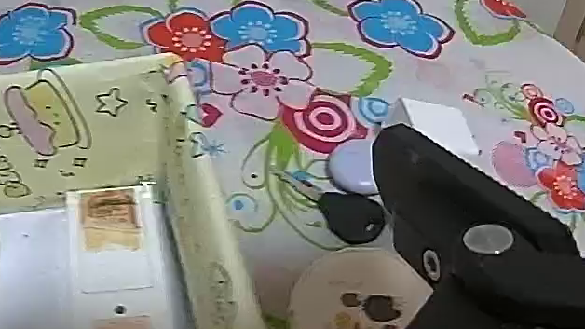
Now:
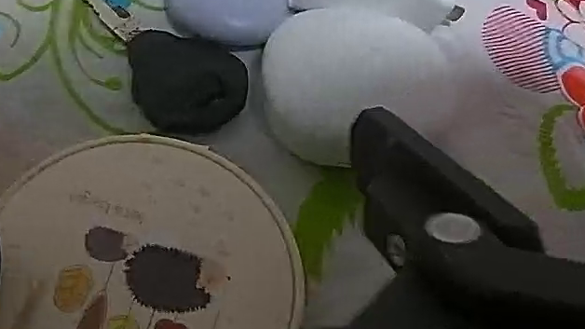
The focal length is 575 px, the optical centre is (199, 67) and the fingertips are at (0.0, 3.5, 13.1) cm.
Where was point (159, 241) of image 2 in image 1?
[373, 294]
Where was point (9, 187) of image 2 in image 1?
[293, 288]
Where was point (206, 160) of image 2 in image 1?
[378, 255]
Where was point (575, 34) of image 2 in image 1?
[543, 148]
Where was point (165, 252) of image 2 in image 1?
[377, 297]
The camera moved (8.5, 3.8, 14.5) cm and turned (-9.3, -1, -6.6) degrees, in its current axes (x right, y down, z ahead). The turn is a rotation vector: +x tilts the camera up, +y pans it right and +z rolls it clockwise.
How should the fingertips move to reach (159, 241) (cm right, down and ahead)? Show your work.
In image 1: (373, 294)
Lens distortion: too large to triangulate
Depth ≈ 12.3 cm
Right of the camera ≈ -0.9 cm
Down from the camera ≈ 3.9 cm
Offset = (right, down, depth) − fingertips = (-0.9, 3.9, 12.3) − (0.0, 3.5, 13.1) = (-0.9, 0.4, -0.8) cm
Is that point where the fingertips would close? yes
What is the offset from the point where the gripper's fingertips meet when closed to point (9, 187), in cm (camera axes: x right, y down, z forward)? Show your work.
In image 1: (293, 288)
Lens distortion: significant, but it mostly cancels in the depth
Without the rotation = (293, 288) rotated by (9.3, 1, 6.6) degrees = (279, 196)
Parallax in x = 279 − 9 = 270 px
Pixels from centre = 279 − 199 = 80 px
Depth = (focal length × move right − pixels from centre × move ahead) / parallax = (575 × 8.5 − 80 × 14.5) / 270 = (4887.5 − 1160) / 270 = 3727.5 / 270 = 13.8 cm
Right of the camera ≈ -4.8 cm
Down from the camera ≈ 3.1 cm
Offset = (right, down, depth) − fingertips = (-4.8, 3.1, 13.8) − (0.0, 3.5, 13.1) = (-4.8, -0.4, 0.7) cm
Is that point where the fingertips would close? maybe
